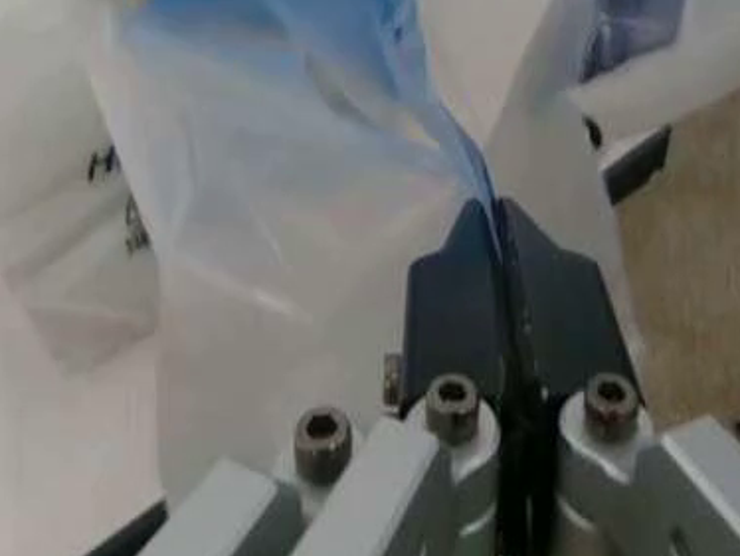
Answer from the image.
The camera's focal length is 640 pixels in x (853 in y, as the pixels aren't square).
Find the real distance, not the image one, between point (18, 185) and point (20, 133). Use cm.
2.4cm.
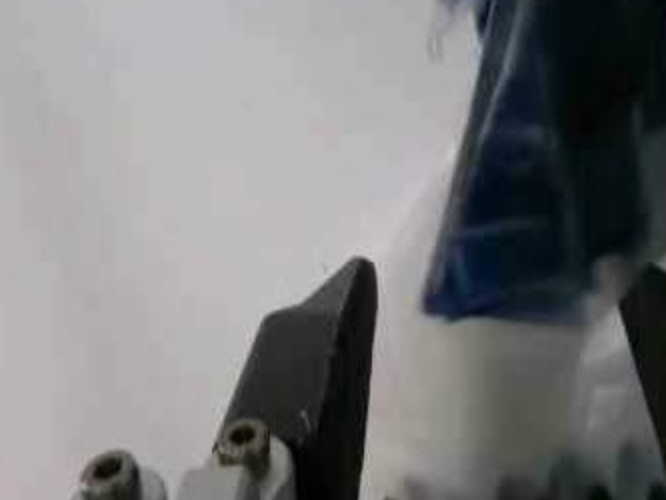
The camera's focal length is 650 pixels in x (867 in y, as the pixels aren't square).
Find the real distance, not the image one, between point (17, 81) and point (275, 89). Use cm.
18.6cm.
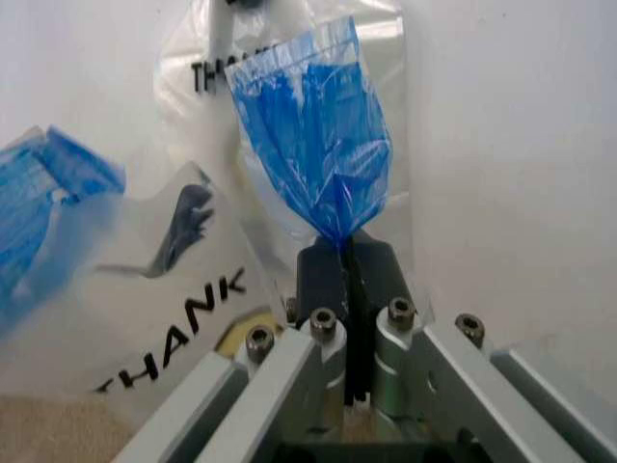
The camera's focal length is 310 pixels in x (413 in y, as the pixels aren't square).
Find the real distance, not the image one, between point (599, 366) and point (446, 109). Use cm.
35.4cm.
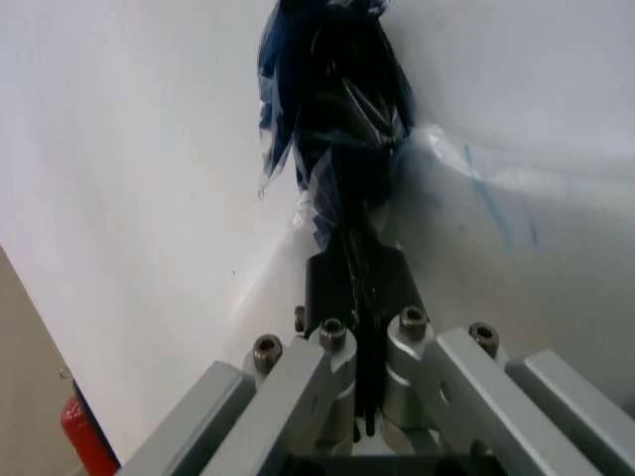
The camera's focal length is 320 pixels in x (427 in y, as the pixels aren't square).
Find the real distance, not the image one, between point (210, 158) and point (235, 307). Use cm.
8.6cm.
